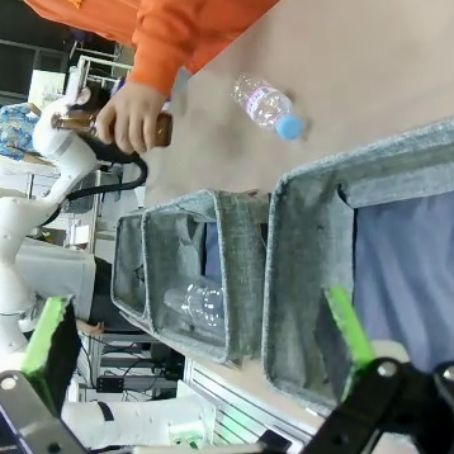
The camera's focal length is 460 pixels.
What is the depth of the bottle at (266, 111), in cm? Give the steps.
Real size ≈ 5.1 cm
Edge pixels: (257, 124), (279, 93)
Size in the image = √((279 - 257)² + (124 - 93)²) = 38 px
Distance from the camera = focal length × real size / size in the image = 460 × 5.1 / 38 = 61.7 cm
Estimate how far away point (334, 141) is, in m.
0.52
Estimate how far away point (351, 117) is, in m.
0.49
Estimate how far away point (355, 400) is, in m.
0.09
